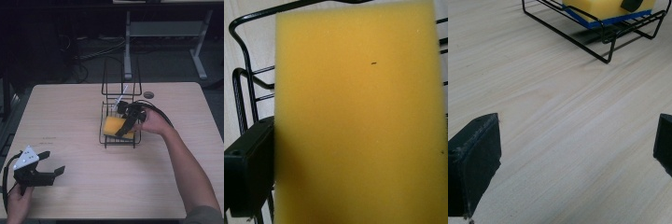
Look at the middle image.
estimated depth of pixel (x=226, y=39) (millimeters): 168
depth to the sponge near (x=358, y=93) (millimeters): 73
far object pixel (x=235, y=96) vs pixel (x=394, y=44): pixel (x=235, y=96)
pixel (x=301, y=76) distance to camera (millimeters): 77
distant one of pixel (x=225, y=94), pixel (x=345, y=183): pixel (x=225, y=94)
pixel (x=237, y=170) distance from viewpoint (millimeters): 64
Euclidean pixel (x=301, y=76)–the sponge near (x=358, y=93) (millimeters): 23
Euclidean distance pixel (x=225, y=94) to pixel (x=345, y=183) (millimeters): 134
